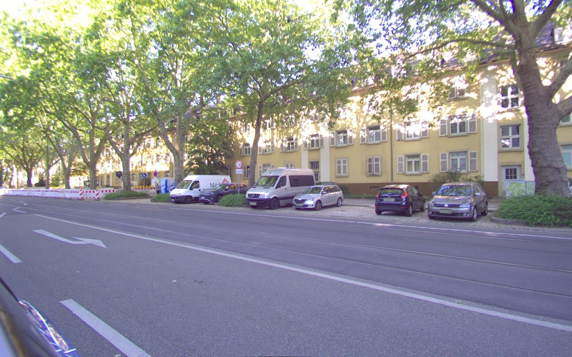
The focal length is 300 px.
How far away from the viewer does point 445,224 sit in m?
11.2

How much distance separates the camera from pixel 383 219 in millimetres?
13461

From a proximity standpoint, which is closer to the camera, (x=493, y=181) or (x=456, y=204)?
(x=456, y=204)

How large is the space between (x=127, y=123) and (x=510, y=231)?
36.6 meters

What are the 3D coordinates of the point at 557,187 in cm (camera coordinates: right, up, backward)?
(1055, -38, -1136)

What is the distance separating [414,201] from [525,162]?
42.2 ft

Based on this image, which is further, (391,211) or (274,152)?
(274,152)

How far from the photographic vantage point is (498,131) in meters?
22.1

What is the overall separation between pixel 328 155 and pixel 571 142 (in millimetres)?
18305

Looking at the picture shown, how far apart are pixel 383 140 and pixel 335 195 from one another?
11.3m

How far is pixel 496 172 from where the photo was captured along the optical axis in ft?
72.5

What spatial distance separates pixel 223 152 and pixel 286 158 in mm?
9007

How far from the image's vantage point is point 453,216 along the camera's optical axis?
11852mm

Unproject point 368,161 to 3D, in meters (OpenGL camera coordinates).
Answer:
(8.28, 1.50, -28.46)

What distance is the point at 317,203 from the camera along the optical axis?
689 inches

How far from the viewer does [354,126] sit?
29432mm

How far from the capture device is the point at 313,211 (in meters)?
17.3

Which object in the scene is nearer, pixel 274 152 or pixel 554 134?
pixel 554 134

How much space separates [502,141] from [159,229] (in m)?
24.2

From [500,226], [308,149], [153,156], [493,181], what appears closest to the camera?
[500,226]

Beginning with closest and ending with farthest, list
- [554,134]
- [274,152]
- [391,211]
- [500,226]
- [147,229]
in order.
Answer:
[147,229], [500,226], [554,134], [391,211], [274,152]

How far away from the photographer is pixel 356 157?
1151 inches

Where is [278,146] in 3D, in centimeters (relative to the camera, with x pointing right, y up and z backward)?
(-39, 364, -3548)
